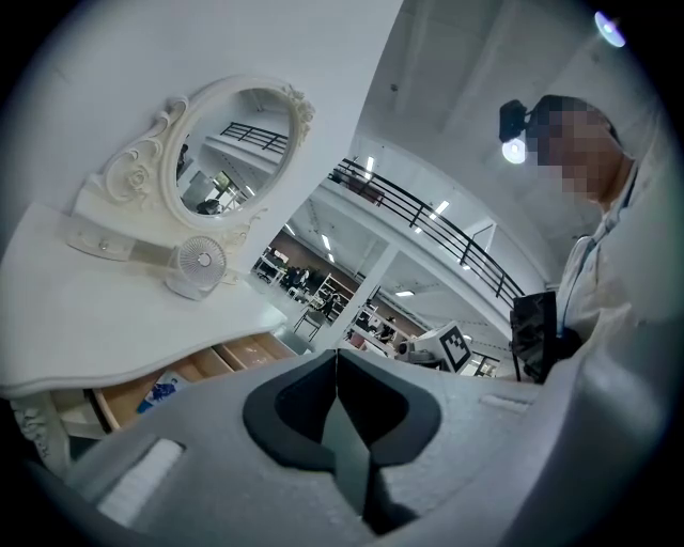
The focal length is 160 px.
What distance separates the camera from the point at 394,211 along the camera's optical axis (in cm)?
313.7

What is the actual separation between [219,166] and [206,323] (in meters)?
5.67

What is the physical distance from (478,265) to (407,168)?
3123 mm

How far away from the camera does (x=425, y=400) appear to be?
0.05 metres

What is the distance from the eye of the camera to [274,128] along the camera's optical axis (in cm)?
365.8

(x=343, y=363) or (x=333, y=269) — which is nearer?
(x=343, y=363)

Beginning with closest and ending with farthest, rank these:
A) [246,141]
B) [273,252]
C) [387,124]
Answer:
[387,124] < [246,141] < [273,252]

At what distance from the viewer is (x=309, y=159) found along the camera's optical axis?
2.646 feet

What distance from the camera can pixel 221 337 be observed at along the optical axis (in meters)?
0.35

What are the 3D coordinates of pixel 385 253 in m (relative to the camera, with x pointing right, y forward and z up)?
(0.835, 2.836, 0.309)

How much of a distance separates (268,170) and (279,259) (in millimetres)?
3138

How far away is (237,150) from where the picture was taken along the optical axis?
3535mm

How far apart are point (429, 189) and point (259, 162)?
4.66 meters

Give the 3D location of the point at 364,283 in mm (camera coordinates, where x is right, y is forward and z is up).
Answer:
(451, 2758, -221)

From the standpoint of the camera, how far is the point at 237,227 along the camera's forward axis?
0.68 metres

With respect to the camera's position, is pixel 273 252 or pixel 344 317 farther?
pixel 273 252

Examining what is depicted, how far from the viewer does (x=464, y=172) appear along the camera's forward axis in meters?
3.08

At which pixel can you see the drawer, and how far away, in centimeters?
[203, 368], 33.3 centimeters
